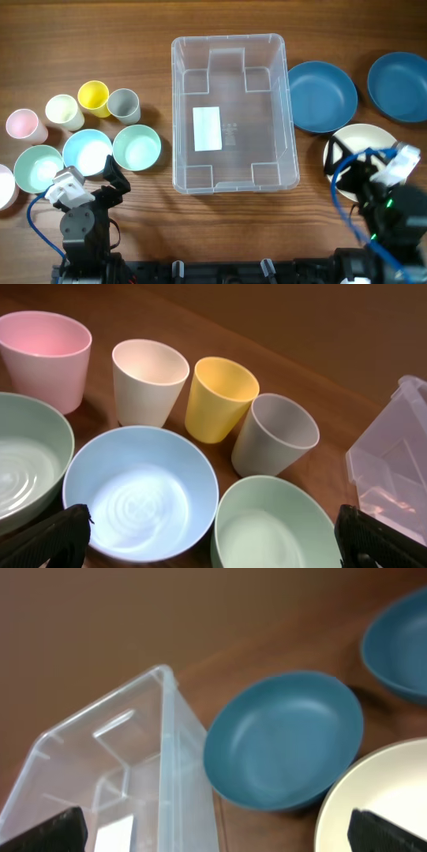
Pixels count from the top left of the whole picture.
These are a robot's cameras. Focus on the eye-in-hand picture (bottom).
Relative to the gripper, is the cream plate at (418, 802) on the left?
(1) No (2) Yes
(1) No
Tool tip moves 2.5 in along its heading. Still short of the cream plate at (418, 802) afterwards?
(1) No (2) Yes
(2) Yes
